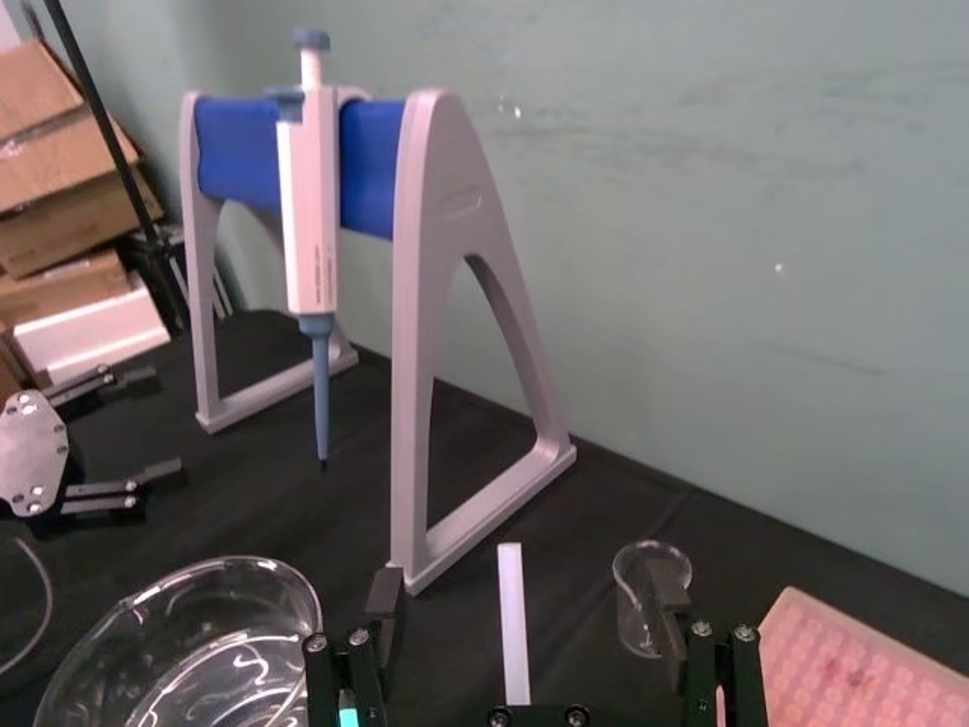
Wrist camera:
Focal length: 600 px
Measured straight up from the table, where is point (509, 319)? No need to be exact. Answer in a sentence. Relative to the table, the height of point (509, 319) is 14 cm.
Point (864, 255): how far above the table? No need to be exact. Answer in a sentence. Point (864, 255) is 8 cm above the table.
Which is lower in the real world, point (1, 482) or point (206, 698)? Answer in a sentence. The one that's lower is point (206, 698).
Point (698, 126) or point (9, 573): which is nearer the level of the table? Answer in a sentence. The one that's lower is point (9, 573).
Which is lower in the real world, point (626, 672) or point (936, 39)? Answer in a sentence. The one that's lower is point (626, 672).
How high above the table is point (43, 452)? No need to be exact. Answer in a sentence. Measured up from the table, point (43, 452) is at 13 cm.
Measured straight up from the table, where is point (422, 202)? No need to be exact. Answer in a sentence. Measured up from the table, point (422, 202) is at 23 cm.
